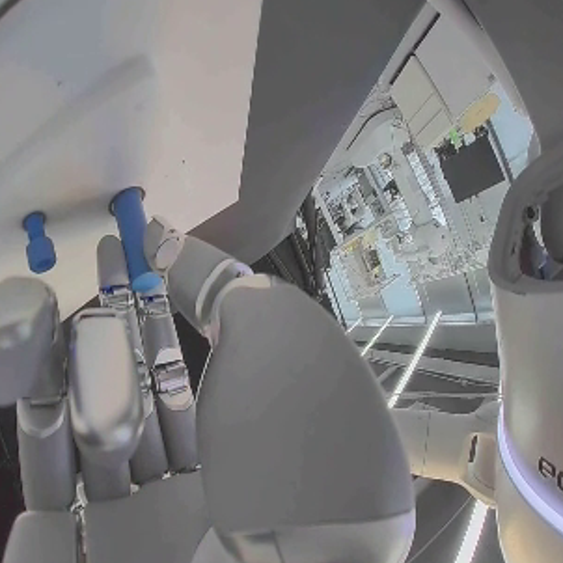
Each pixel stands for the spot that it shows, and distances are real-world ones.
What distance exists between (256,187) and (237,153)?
0.08 m

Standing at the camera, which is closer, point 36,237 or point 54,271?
point 36,237

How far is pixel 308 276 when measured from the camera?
0.74 meters

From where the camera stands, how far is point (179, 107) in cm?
10.1

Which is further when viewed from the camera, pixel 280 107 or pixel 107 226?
pixel 280 107

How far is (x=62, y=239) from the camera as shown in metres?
0.10

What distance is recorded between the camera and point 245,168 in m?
0.20

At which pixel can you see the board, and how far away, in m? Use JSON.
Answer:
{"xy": [54, 82], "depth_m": 0.048}

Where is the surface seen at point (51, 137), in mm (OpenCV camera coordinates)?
(-77, -46, 59)

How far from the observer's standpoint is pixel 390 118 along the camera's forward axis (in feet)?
7.40

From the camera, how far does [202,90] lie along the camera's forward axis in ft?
0.34

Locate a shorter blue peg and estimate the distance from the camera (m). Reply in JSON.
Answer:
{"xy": [38, 239], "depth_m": 0.072}

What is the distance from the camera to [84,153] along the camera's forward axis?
77 millimetres

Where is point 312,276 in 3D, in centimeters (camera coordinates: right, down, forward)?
(8.8, -1.1, 72.6)

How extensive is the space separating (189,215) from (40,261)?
0.14m

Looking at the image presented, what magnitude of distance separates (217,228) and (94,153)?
0.20m

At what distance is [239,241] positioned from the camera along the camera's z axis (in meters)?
0.39

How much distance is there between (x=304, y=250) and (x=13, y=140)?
29.58 inches

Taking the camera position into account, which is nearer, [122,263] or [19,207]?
[19,207]
